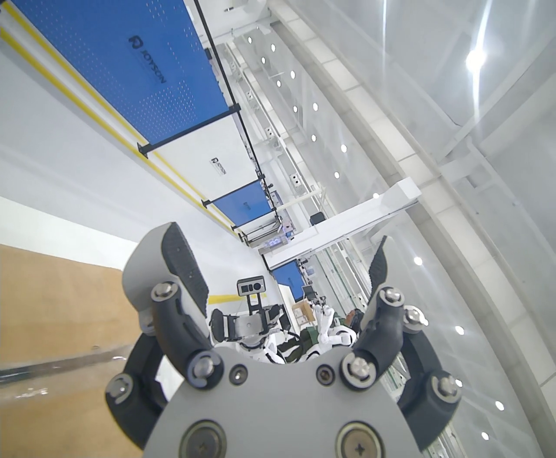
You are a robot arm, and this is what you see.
the spot at (x=278, y=237) or the spot at (x=155, y=199) nearer camera = the spot at (x=155, y=199)
depth of the spot at (x=426, y=275) = 20 feet
camera-to-spot at (x=433, y=192) distance = 18 feet
nearer to lens (the spot at (x=401, y=235) / the spot at (x=431, y=226)) = the spot at (x=431, y=226)
real distance the spot at (x=155, y=199) to the spot at (x=433, y=192) = 21 feet
